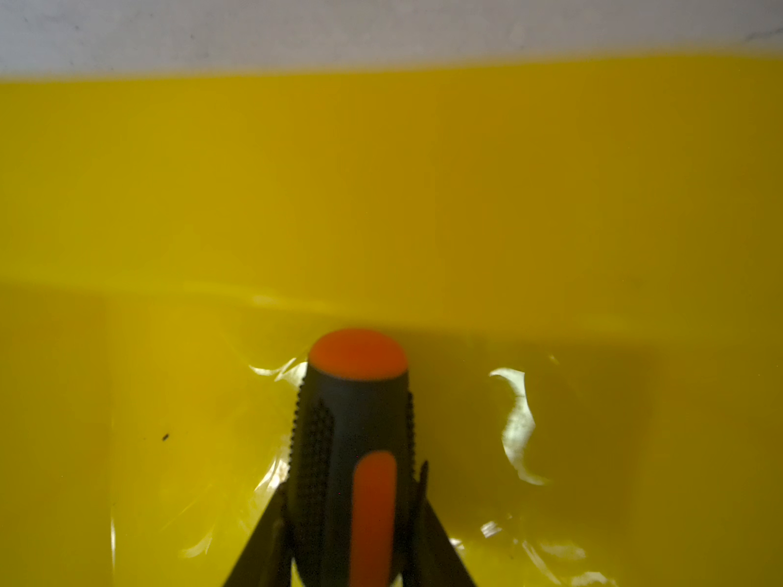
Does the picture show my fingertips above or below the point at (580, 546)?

above

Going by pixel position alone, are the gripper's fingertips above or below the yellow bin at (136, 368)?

below

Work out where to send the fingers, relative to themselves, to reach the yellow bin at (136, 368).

left by 6.6 cm, up by 2.4 cm, forward by 2.4 cm

